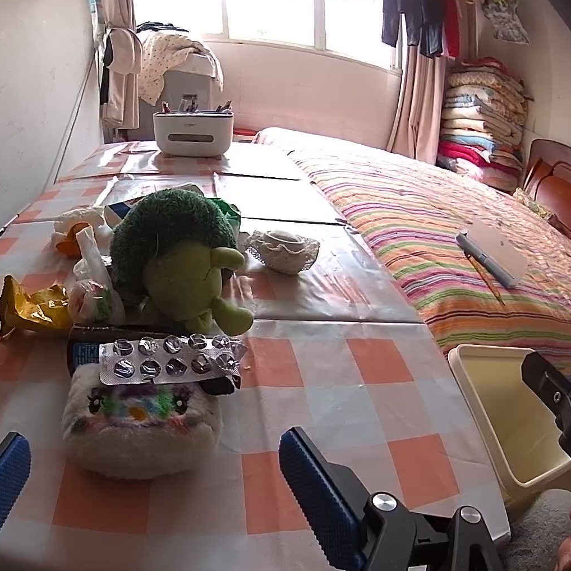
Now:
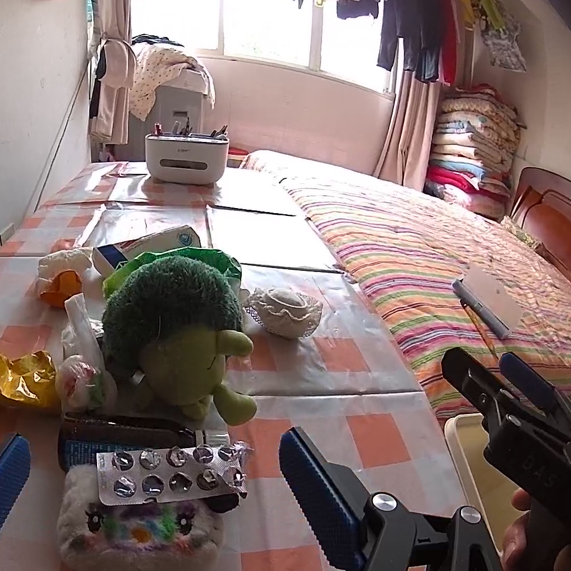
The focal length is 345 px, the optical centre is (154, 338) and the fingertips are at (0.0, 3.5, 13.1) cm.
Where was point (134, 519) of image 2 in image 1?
[132, 398]
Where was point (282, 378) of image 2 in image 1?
[282, 305]
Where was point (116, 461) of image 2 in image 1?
[117, 348]
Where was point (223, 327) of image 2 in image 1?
[216, 245]
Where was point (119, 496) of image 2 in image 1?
[119, 377]
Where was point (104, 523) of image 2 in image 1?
[103, 404]
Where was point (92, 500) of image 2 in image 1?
[94, 385]
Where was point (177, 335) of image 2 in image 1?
[174, 251]
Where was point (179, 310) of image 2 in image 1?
[174, 227]
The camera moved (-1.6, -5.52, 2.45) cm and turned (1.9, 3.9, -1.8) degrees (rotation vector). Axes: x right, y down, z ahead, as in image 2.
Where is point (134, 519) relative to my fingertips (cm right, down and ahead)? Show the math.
In image 1: (132, 398)
Lens distortion: too large to triangulate
Depth ≈ 16.1 cm
Right of the camera ≈ -1.0 cm
Down from the camera ≈ 9.4 cm
From the fingertips = (right, down, depth) − fingertips = (-1.0, 9.4, 16.1) − (0.0, 3.5, 13.1) = (-1.0, 5.9, 3.0) cm
Between the fingers? no
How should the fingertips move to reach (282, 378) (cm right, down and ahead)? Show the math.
In image 1: (282, 305)
Lens distortion: too large to triangulate
Depth ≈ 30.7 cm
Right of the camera ≈ 12.0 cm
Down from the camera ≈ 3.7 cm
From the fingertips = (right, down, depth) − fingertips = (12.0, 3.7, 30.7) − (0.0, 3.5, 13.1) = (12.0, 0.2, 17.6) cm
Between the fingers? no
